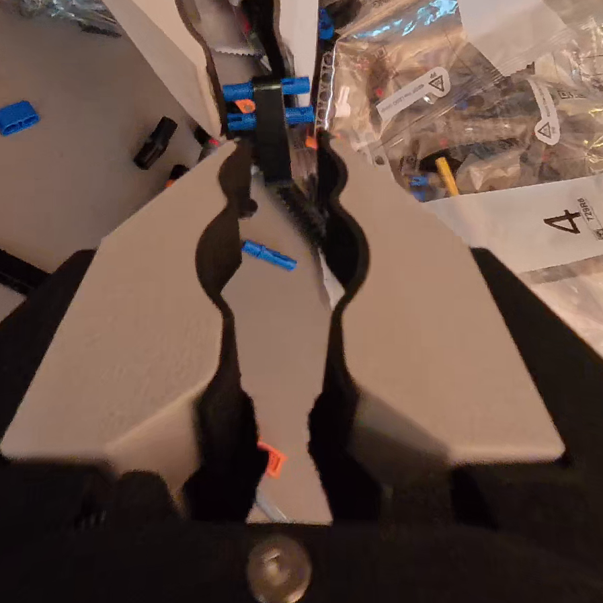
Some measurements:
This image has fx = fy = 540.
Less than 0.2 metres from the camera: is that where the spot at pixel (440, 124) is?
no
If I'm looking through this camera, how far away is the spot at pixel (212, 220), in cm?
Maybe 10 centimetres.
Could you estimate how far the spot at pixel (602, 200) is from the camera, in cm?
Roughly 27 centimetres.
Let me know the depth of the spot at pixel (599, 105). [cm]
Looks like 27 centimetres.
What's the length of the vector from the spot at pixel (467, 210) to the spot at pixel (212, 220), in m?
Best guess: 0.18 metres.
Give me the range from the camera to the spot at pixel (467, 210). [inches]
Maybe 10 inches.
